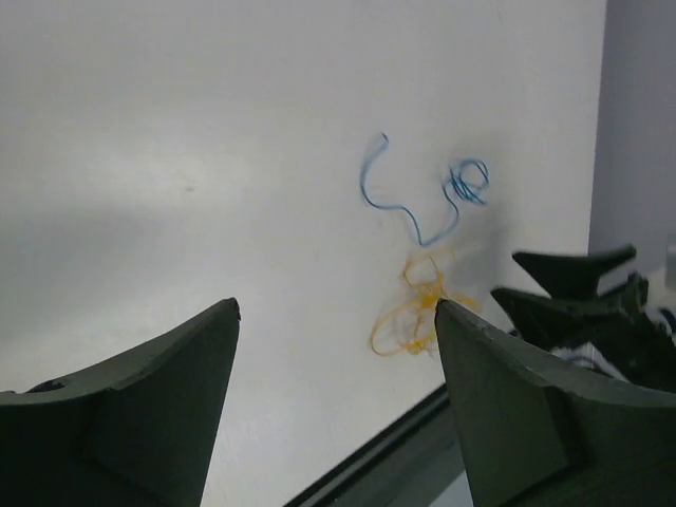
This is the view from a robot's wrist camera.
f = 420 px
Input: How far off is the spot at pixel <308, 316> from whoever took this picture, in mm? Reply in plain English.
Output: 366 mm from the camera.
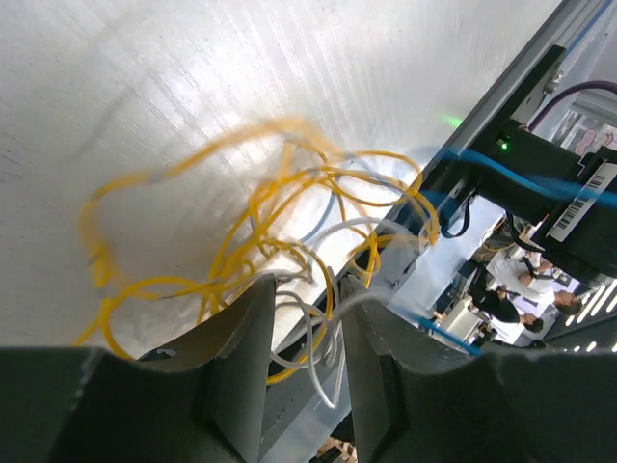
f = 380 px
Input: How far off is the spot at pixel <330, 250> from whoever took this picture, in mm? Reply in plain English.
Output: 211 mm from the camera.
